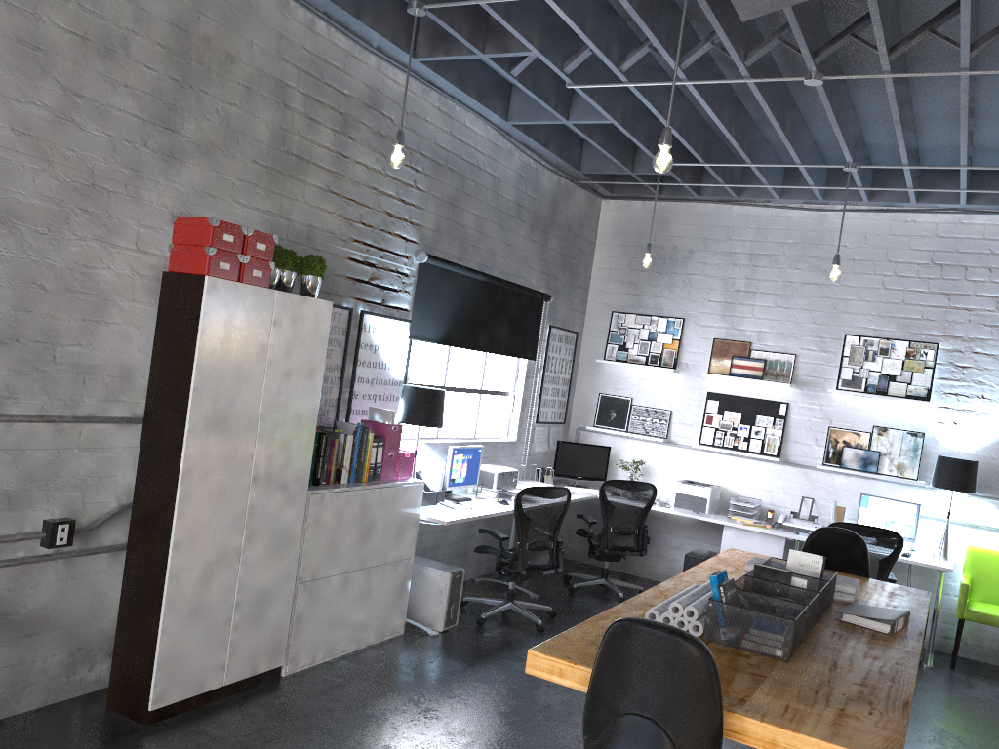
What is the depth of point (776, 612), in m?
3.537
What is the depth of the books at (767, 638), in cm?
325.0
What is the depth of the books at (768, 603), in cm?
354.9
